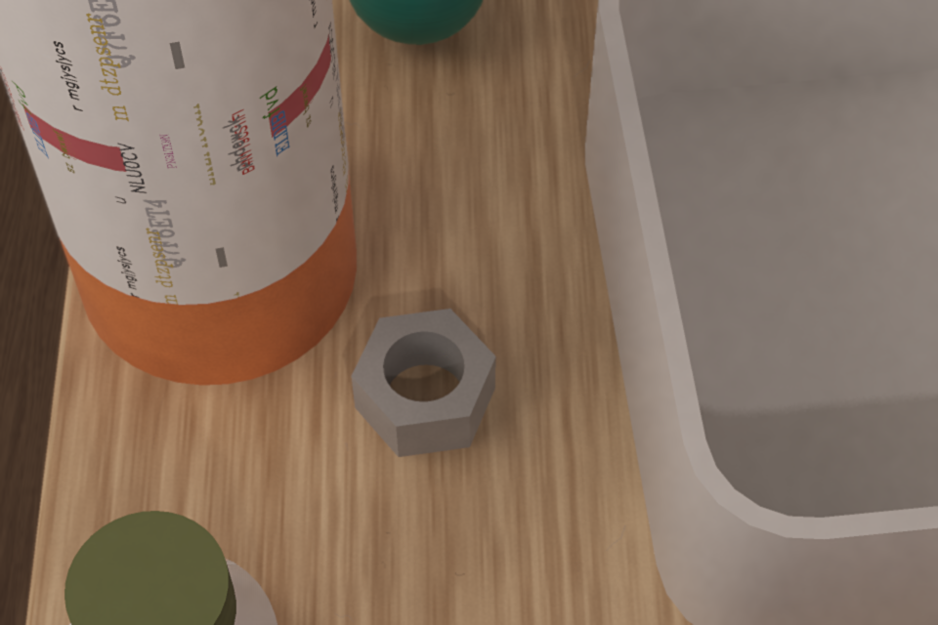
> does the camera sit more than 0.9 metres from the nut at column 424, row 348
no
> How far does the point at column 827, row 553 lie from the point of view of this shot (metres)? Reply in plain English.
I'd say 0.371 metres.
> From the camera's point of view, how much farther is the point at column 0, row 105 than the point at column 667, row 231 (metres)? Reply in plain English.
I'd say 0.907 metres.
> Could you work out the distance between the point at column 827, row 553 and the nut at column 424, row 348 (metres)? Reply in plain English.
Somewhere around 0.128 metres.
> Tell me how far into the scene the point at column 601, row 326 sits, measured from the camera. (Unit: metres) Reply in plain English.
0.467 metres, roughly.
